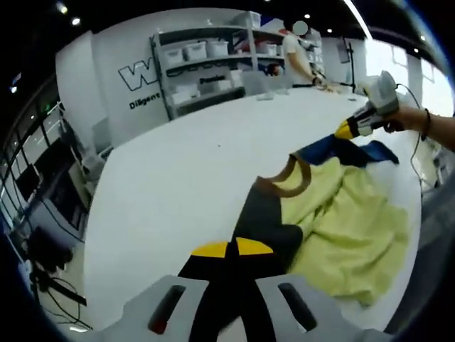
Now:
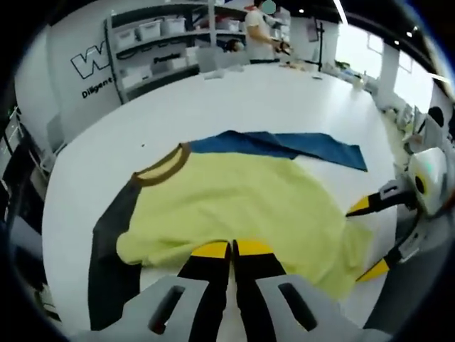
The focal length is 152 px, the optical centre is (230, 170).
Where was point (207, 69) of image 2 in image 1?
[254, 91]
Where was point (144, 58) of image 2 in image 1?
[191, 78]
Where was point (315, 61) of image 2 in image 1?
[349, 83]
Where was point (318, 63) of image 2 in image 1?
[352, 84]
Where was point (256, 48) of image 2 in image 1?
[296, 72]
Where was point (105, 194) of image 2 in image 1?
[186, 178]
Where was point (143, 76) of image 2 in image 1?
[192, 95]
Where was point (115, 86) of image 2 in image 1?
[163, 101]
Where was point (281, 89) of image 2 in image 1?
[324, 110]
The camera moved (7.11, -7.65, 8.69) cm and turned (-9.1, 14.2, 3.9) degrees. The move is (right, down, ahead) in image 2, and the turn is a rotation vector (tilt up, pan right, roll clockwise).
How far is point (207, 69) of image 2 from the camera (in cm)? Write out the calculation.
Match in image 1: (254, 91)
Lens distortion: too large to triangulate
Depth by eye ~ 156.9 cm
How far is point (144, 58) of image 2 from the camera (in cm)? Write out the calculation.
Match in image 1: (191, 78)
Lens distortion: too large to triangulate
Depth by eye ~ 160.4 cm
